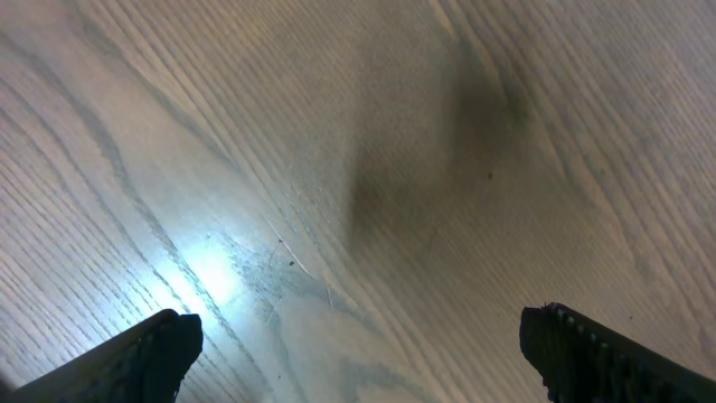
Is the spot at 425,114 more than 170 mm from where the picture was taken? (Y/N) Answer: Y.
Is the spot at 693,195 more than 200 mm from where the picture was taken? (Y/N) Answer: Y.
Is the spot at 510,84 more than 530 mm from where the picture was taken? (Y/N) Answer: N.
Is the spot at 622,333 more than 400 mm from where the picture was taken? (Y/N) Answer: N.
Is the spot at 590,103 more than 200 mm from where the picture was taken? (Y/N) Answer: Y.
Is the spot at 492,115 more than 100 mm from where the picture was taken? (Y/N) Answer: Y.
